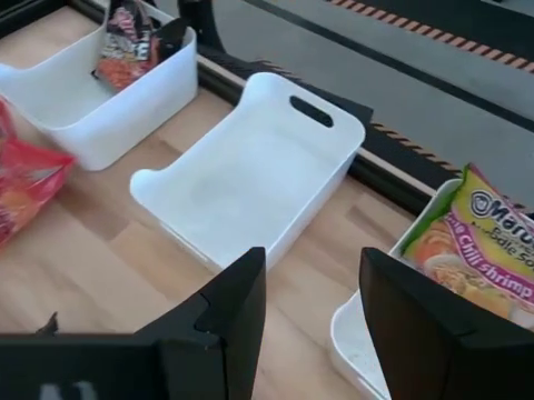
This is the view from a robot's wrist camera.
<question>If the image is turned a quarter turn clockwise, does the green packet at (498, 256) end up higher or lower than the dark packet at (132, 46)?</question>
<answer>Lower</answer>
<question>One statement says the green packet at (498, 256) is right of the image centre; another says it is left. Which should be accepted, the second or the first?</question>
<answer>The first</answer>
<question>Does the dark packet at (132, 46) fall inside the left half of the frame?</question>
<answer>Yes</answer>
